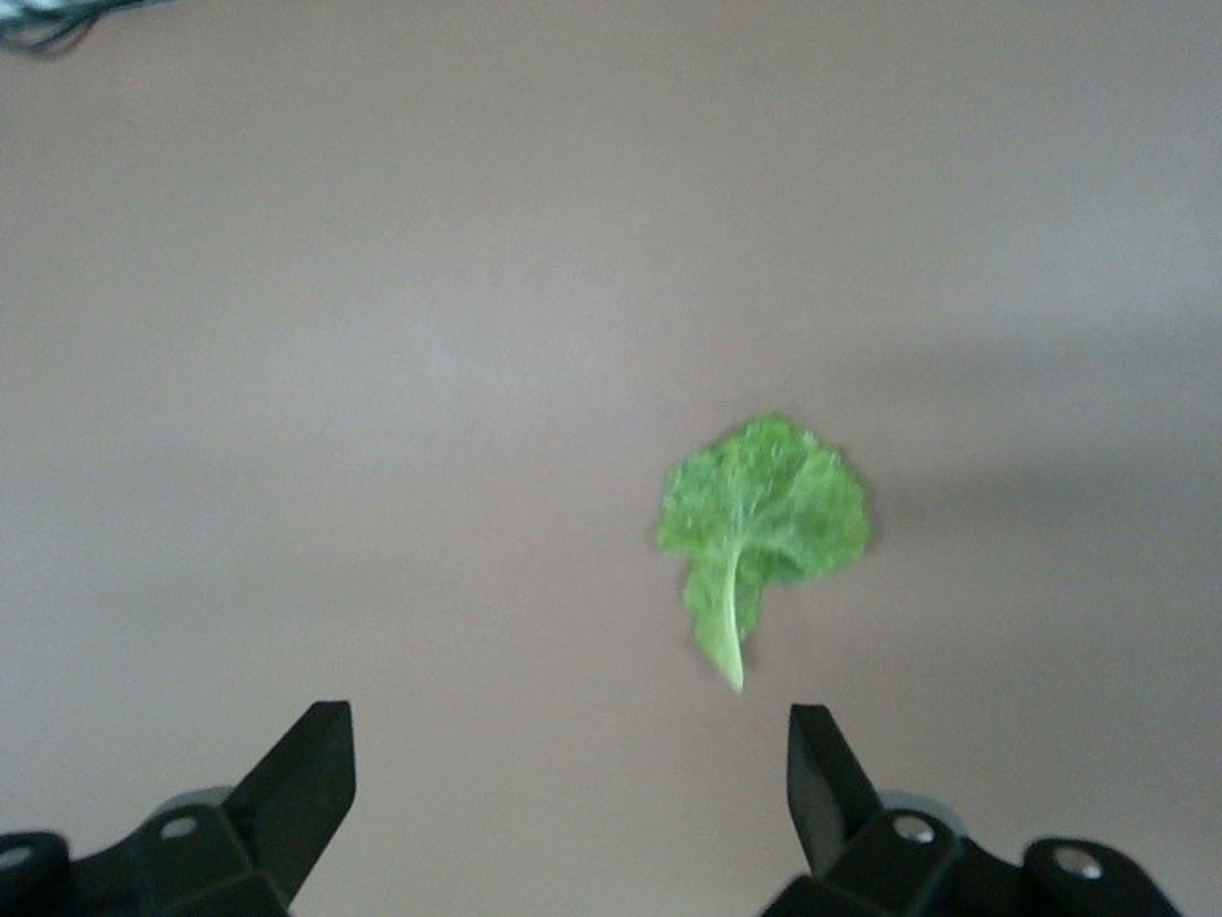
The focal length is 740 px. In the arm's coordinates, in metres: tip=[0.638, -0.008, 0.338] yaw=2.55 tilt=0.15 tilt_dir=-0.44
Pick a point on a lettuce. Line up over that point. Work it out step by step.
Lettuce: at (762, 522)
Spot straight below the gripper: (677, 504)
Error right in the image ≈ 0.055 m
Error up in the image ≈ -0.010 m
Image right, in the arm's axes = (cos(yaw), sin(yaw)) = (cos(2.55), sin(2.55)) = (-0.830, 0.558)
Image up, in the arm's axes = (-sin(yaw), cos(yaw)) = (-0.558, -0.830)
Move = error right × image right + error up × image up = 0.055 × (-0.830, 0.558) + (-0.010) × (-0.558, -0.830) = (-0.040, 0.039) m
Goal = tip + move = (0.638, -0.008) + (-0.040, 0.039) = (0.598, 0.031) m
Distance to move = √((-0.040)² + 0.039²) = 0.056 m
Lined up to begin with (within 0.02 m)? 0.056 ≥ 0.02, so no
